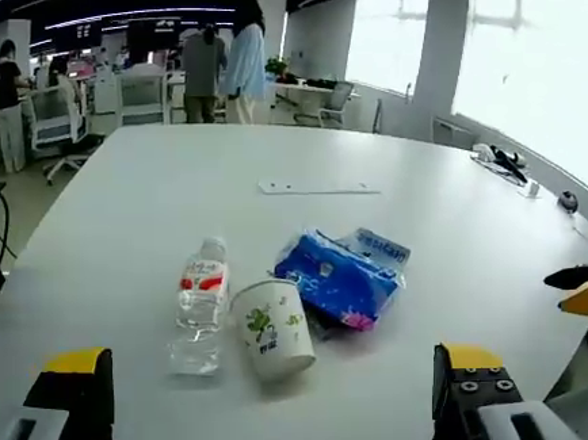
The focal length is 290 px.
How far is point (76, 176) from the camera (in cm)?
57.8
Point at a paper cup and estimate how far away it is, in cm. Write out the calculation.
Position in the image: (266, 309)
Endpoints: (243, 339), (305, 318)
Size in the image = √((305 - 243)² + (339 - 318)²) = 65 px
Real size ≈ 6.0 cm
Depth = focal length · real size / size in the image = 290 · 6.0 / 65 = 26.8 cm
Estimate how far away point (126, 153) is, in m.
0.73
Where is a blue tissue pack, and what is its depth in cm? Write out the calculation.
Position in the image: (350, 275)
Endpoints: (294, 241), (392, 295)
Size in the image = √((392 - 294)² + (295 - 241)²) = 112 px
Real size ≈ 12.8 cm
Depth = focal length · real size / size in the image = 290 · 12.8 / 112 = 33.1 cm
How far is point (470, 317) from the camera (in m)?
0.33
